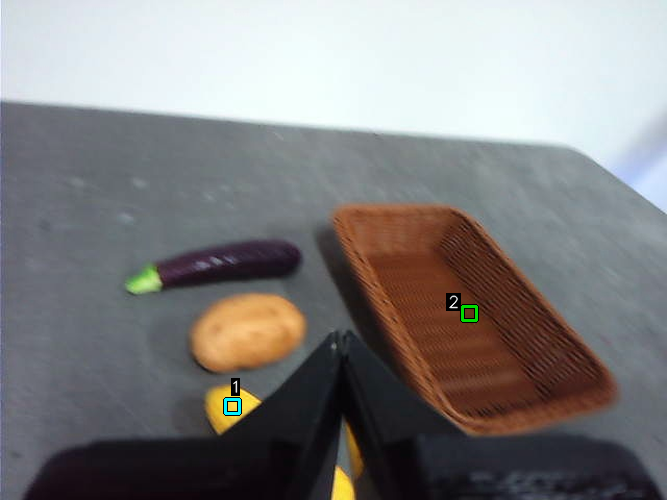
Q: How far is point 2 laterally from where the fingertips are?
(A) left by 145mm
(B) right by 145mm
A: B
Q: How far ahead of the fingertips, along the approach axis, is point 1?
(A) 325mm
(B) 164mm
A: B
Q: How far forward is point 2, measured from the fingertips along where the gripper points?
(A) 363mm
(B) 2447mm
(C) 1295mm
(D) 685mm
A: A
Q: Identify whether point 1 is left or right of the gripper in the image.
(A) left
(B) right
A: A
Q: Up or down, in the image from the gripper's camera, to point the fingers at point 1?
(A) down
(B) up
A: A
